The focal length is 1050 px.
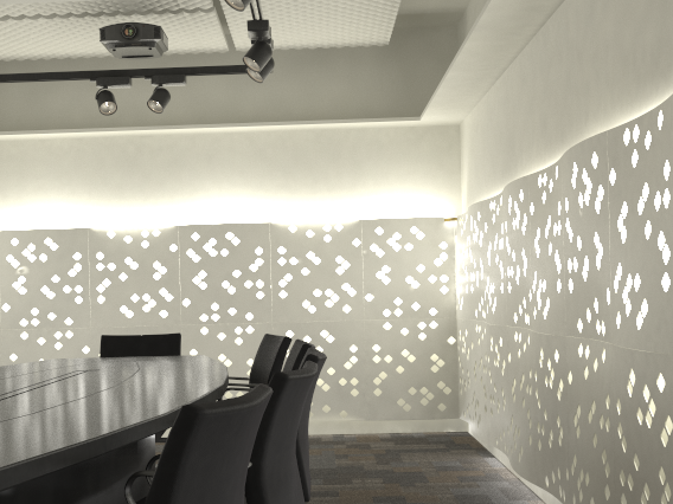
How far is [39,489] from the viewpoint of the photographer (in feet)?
8.08

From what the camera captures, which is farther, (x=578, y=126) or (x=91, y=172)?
(x=91, y=172)

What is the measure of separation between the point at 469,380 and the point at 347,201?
1.41 metres

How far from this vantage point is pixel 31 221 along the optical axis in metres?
6.94

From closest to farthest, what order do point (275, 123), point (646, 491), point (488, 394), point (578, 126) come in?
point (646, 491) → point (578, 126) → point (488, 394) → point (275, 123)

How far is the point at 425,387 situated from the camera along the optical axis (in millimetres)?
6798

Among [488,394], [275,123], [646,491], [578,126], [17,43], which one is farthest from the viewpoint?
[275,123]

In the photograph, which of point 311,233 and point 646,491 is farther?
point 311,233

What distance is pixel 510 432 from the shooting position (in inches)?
196

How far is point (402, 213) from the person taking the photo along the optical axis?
699 centimetres

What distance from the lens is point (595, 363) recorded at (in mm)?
3722

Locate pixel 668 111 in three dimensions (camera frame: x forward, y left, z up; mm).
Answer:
(2742, -837, 352)

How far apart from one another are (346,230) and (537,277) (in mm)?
2662

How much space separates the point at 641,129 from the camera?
9.88 feet

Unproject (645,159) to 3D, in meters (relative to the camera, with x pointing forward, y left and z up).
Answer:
(2.96, -0.84, 0.25)

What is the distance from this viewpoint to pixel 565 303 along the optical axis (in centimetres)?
385

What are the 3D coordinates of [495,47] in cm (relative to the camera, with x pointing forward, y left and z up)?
(484, -71, 91)

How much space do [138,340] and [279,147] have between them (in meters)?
2.12

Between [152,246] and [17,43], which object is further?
[152,246]

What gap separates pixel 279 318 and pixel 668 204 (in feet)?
14.0

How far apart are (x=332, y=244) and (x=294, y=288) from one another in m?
0.38

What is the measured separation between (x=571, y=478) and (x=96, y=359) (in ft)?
7.53

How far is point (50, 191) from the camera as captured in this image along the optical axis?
22.8ft
